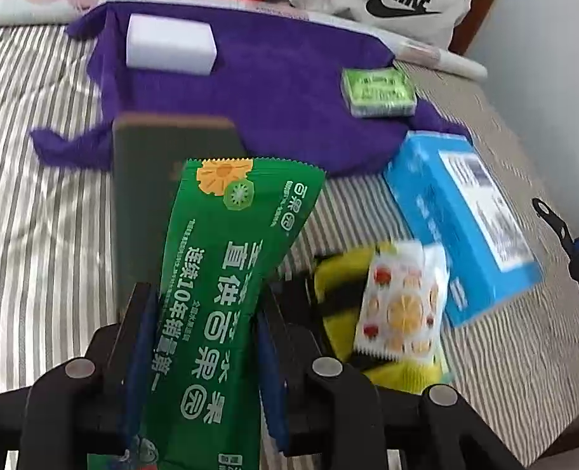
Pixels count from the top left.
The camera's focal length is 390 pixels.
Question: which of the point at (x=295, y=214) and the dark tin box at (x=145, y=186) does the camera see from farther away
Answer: the dark tin box at (x=145, y=186)

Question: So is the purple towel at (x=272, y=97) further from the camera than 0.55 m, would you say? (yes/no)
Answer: no

